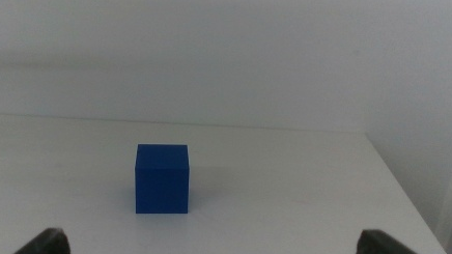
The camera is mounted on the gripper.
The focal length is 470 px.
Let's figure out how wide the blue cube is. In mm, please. about 50 mm
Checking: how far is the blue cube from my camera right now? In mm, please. about 435 mm
